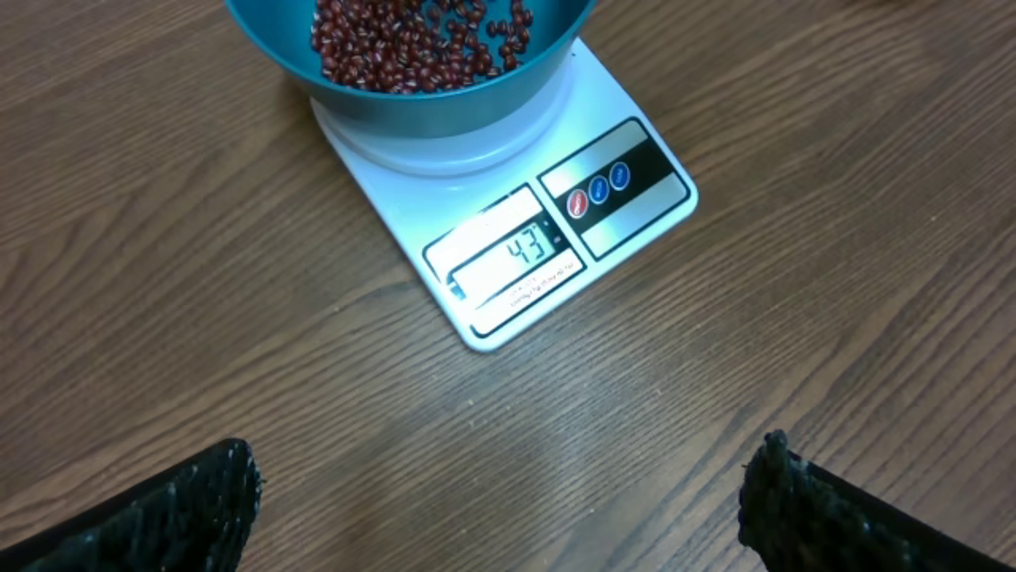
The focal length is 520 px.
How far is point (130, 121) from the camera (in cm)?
30.3
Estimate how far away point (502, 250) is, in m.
0.267
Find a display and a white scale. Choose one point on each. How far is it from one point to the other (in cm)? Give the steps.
Display: pixel (516, 255), depth ~ 26.7 cm
White scale: pixel (519, 204), depth ~ 27.1 cm
Gap in the image plane ~ 2.7 cm
Depth gap = 27.1 - 26.7 = 0.4 cm
Total distance = sqrt(gap in the image plane**2 + depth gap**2) = sqrt(2.7**2 + 0.4**2) = 2.7 cm
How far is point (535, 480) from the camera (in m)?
0.257
